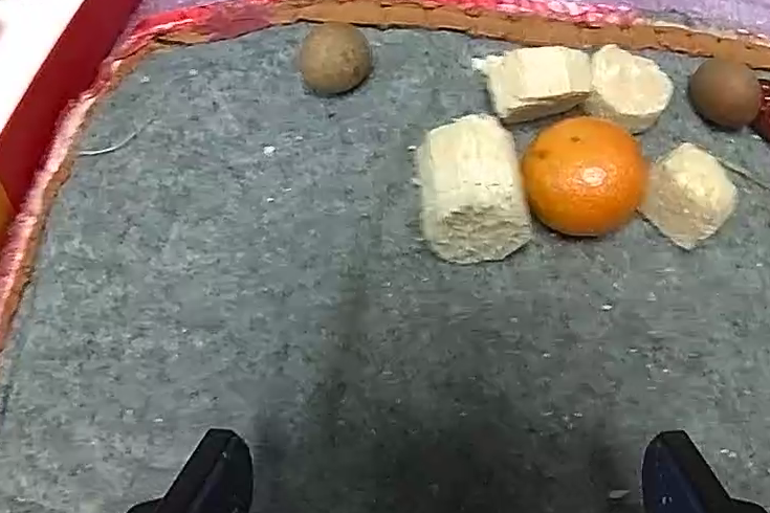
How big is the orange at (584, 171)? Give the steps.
Physical span ≈ 3.2 cm
Opposite edges: (584, 116), (584, 236)
Span in pixels = 236 - 116 = 120 px
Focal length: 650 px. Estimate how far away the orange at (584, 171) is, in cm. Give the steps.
Distance = focal length × physical span / span in pixels = 650 × 3.2 / 120 = 17.3 cm
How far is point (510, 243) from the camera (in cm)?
16.5
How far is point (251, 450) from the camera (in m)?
0.138
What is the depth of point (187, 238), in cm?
16.4
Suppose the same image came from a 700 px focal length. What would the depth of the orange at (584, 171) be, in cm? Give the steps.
Distance = focal length × physical span / span in pixels = 700 × 3.2 / 120 = 18.7 cm
